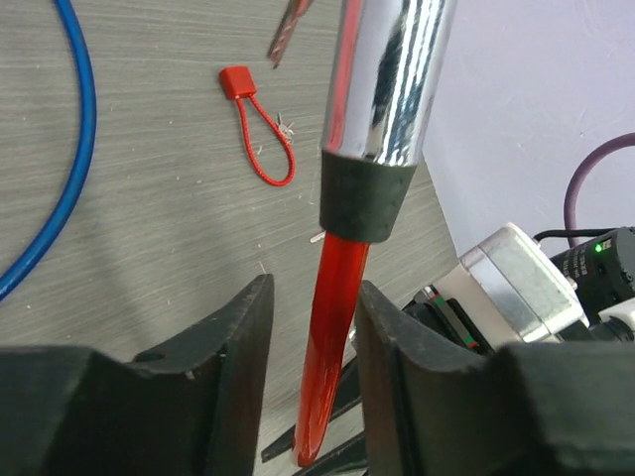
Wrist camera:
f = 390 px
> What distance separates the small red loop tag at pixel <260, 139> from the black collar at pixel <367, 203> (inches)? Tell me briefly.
14.8 in
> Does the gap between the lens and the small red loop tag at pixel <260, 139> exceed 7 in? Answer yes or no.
Yes.
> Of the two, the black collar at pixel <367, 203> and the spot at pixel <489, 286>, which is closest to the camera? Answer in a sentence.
The black collar at pixel <367, 203> is closest.
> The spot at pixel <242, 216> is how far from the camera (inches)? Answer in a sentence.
The spot at pixel <242, 216> sits about 16.4 in away.
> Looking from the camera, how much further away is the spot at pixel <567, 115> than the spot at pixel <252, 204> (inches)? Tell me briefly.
Estimated 5.1 in.
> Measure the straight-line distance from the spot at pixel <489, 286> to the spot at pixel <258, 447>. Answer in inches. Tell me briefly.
About 12.5 in.
